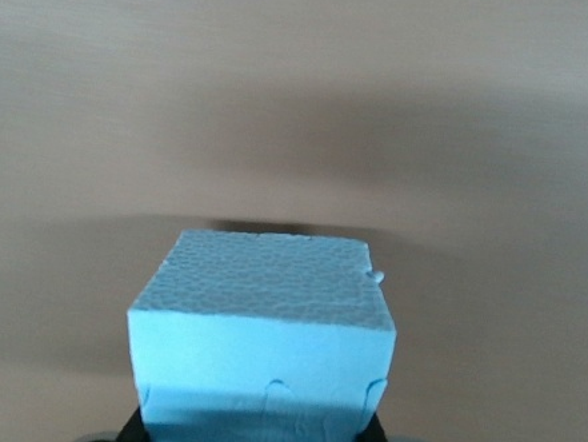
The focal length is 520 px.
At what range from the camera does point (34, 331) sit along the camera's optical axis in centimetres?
19.1

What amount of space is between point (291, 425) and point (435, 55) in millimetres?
124

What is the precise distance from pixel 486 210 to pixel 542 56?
5.5 cm

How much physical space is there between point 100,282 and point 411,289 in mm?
115

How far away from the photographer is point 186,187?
7.08 inches

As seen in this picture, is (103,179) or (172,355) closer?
(172,355)

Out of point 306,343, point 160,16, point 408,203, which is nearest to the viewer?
point 306,343

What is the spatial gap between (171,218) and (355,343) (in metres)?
0.093

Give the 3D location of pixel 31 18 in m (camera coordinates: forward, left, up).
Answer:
(0.163, 0.083, 0.064)

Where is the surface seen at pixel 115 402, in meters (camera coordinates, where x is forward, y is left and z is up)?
(0.201, 0.070, -0.072)

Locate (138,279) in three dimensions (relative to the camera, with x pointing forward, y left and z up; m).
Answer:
(0.188, 0.057, -0.022)

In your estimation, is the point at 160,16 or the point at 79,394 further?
the point at 79,394

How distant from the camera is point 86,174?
17.7 centimetres

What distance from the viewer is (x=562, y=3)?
0.556ft

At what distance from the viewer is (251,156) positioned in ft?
0.584

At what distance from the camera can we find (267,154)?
0.178 metres

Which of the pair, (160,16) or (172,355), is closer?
(172,355)

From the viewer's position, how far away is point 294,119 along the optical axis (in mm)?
175

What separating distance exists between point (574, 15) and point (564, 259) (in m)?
0.086

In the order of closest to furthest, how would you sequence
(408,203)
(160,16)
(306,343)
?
(306,343) < (160,16) < (408,203)

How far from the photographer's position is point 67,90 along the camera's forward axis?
169mm

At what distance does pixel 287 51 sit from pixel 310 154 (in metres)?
0.034

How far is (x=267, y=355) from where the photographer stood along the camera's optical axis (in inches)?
4.55
